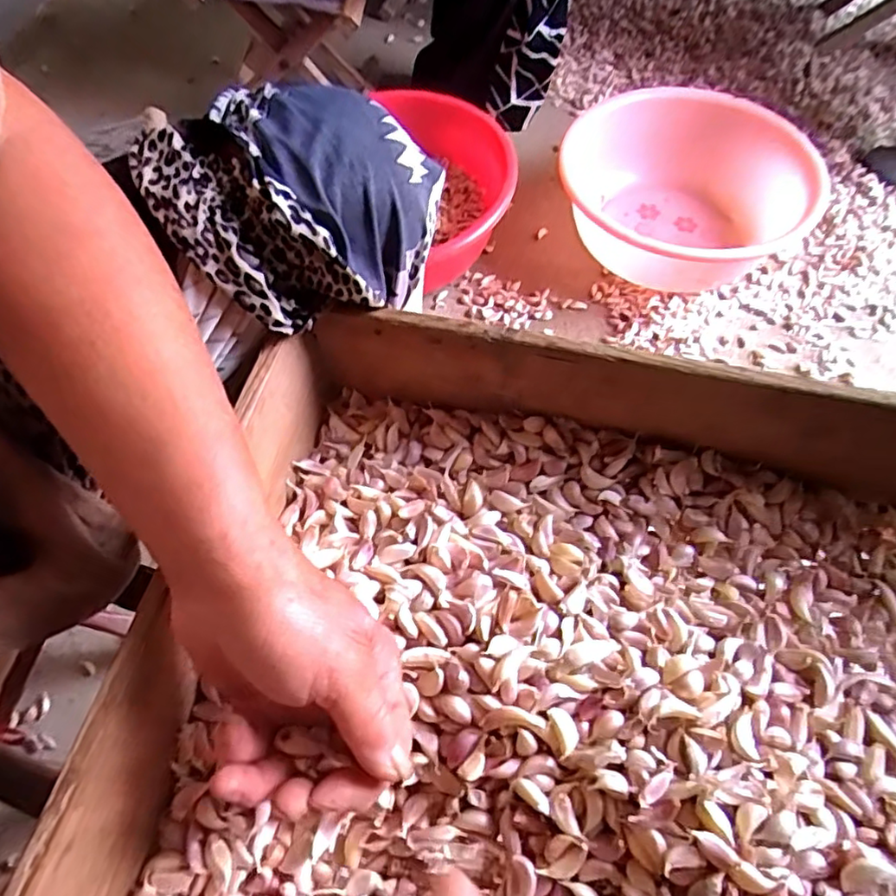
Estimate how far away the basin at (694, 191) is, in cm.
92.7
